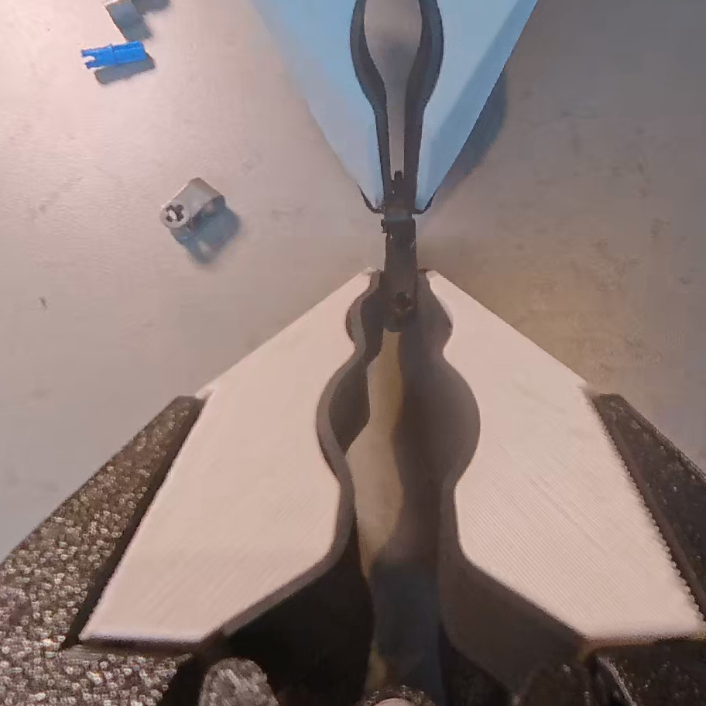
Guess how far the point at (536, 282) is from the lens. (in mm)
About 151 millimeters.

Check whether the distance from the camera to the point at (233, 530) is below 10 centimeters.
yep

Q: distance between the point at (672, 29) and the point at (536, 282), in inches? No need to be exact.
approx 3 inches

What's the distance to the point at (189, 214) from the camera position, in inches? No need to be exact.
6 inches, roughly.

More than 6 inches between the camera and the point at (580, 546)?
nope

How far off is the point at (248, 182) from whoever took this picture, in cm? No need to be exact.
Close to 16 centimeters.

